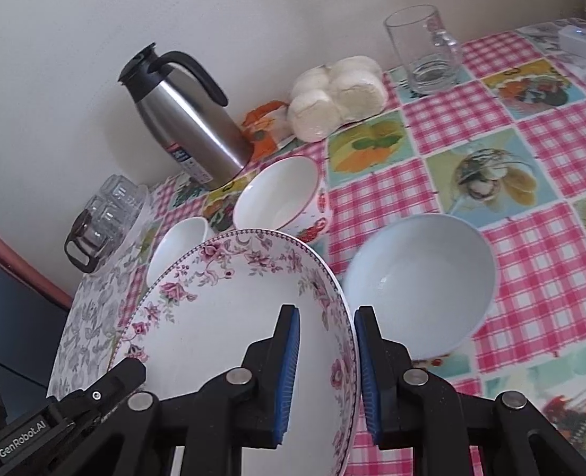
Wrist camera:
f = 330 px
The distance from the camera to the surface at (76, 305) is 696mm.
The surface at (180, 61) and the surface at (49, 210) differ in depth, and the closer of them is the surface at (180, 61).
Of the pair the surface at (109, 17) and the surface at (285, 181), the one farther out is the surface at (109, 17).
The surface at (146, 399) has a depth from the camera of 69mm.
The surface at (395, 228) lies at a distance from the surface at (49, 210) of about 1188mm.
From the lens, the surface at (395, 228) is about 252mm away.
